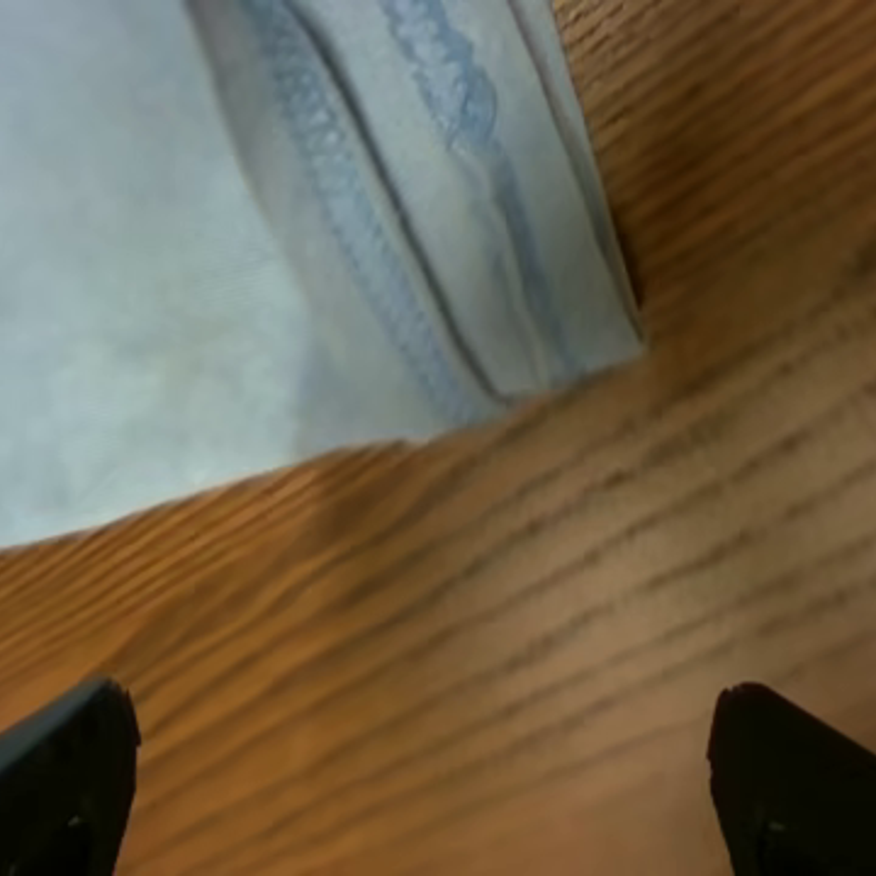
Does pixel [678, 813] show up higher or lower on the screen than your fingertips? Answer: Lower
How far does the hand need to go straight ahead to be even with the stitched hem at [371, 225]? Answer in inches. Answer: Roughly 2.1 in
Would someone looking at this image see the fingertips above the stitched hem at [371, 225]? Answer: No
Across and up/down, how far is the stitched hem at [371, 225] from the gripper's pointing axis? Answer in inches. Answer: Left by 0.3 in, then up by 2.0 in
